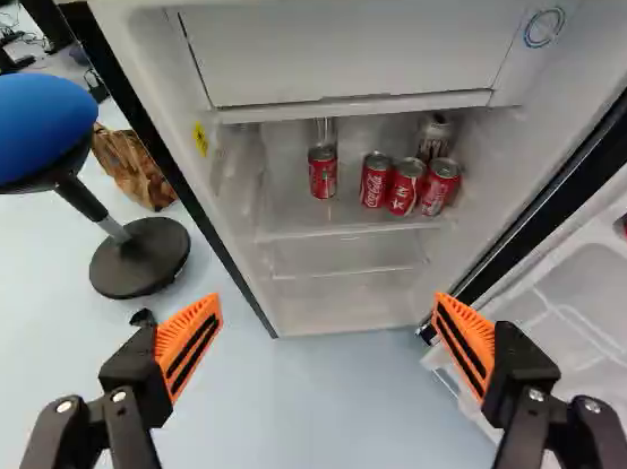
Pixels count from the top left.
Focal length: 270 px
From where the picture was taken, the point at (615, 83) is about 22.4 centimetres away.
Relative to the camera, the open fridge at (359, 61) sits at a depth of 28.1 centimetres.
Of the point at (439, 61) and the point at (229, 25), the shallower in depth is the point at (229, 25).
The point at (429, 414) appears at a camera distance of 65.2 centimetres.
